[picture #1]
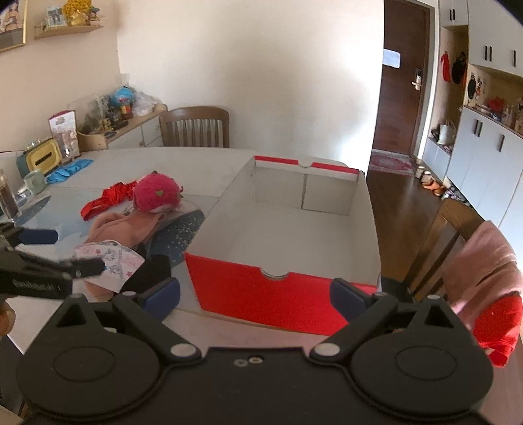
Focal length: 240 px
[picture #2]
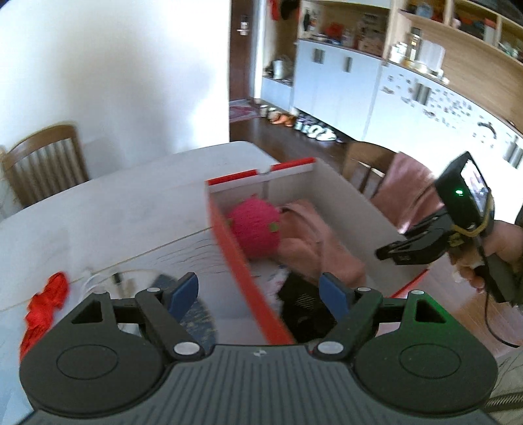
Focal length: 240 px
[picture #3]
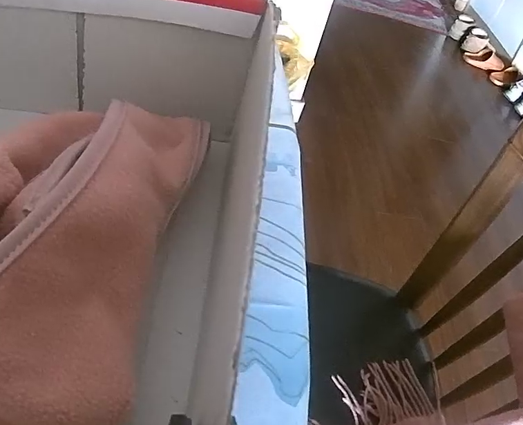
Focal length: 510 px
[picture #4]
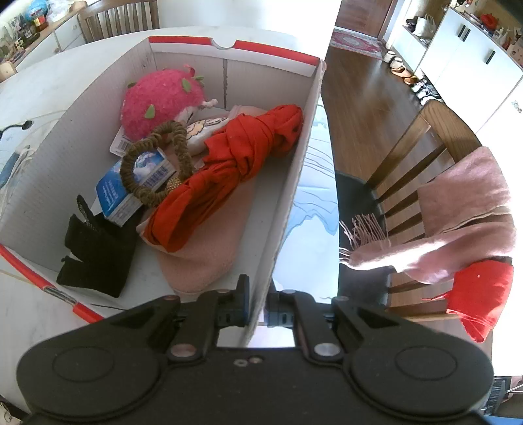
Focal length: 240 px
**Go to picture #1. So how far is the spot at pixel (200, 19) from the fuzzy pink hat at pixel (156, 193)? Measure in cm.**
130.3 cm

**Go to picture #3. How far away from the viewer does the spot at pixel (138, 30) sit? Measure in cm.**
26.8 cm

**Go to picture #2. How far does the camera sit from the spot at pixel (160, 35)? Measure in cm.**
82.4 cm

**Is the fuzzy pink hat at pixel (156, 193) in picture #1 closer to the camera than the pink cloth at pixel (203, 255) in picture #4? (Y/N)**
N

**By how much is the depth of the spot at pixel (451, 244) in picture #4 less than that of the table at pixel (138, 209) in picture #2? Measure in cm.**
11.0 cm

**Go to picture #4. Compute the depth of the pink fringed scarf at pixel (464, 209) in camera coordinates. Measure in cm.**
32.1 cm

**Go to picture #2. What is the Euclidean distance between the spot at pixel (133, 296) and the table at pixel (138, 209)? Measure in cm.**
19.2 cm

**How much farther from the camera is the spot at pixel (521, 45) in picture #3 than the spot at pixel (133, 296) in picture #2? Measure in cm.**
191.3 cm

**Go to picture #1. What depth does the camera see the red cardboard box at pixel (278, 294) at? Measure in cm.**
25.2 cm

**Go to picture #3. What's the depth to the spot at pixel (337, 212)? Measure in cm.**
136.5 cm

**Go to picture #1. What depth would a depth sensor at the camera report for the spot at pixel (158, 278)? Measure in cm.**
34.9 cm

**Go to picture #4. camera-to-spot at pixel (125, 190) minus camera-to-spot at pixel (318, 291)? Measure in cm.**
-4.5 cm

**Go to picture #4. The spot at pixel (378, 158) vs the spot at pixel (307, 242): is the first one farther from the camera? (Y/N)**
Y

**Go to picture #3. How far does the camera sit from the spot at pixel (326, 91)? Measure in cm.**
172.8 cm

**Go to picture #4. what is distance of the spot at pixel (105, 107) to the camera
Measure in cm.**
19.5 cm

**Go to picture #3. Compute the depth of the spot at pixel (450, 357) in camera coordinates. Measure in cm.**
58.3 cm

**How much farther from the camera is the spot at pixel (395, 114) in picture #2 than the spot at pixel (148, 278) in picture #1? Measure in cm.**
118.4 cm

